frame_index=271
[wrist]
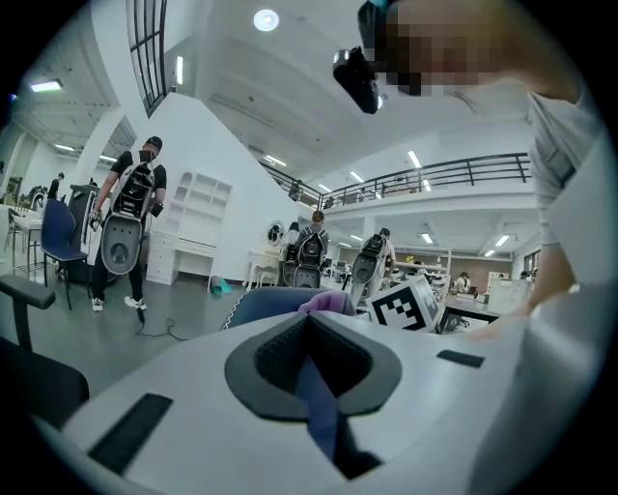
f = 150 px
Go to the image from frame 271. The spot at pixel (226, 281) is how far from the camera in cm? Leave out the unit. 245
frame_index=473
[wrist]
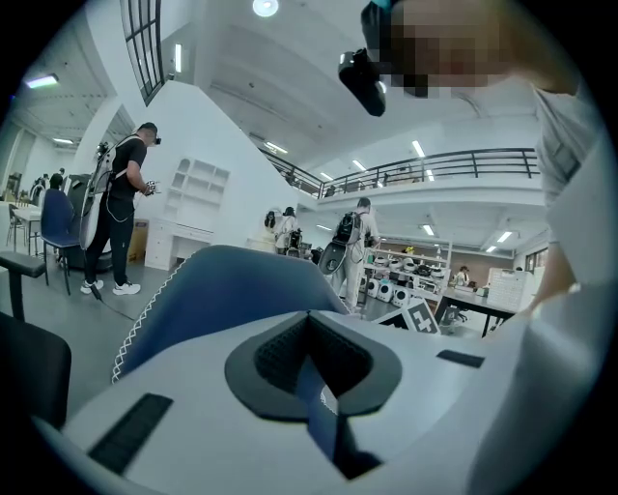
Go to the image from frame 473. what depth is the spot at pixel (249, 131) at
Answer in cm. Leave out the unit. 572
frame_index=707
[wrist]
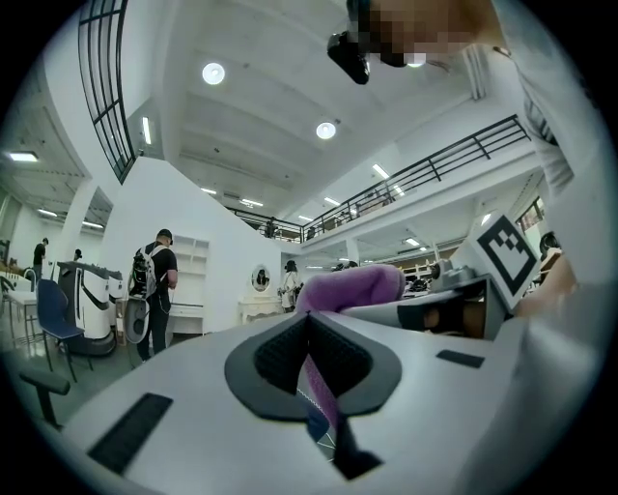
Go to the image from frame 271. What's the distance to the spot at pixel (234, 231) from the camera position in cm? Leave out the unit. 251
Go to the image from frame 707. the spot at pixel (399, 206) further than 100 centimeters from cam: Yes.
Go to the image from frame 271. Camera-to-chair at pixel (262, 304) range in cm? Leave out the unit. 20
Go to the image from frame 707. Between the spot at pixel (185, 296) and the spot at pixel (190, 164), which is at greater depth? spot at pixel (190, 164)
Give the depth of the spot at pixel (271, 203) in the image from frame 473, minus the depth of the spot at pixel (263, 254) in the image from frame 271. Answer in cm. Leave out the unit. 46
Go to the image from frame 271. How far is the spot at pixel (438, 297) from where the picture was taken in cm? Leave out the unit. 223
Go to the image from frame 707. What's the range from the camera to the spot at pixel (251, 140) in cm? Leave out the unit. 442
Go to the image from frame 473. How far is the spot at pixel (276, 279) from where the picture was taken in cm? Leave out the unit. 23
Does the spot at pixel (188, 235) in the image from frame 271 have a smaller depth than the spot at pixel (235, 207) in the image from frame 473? Yes.
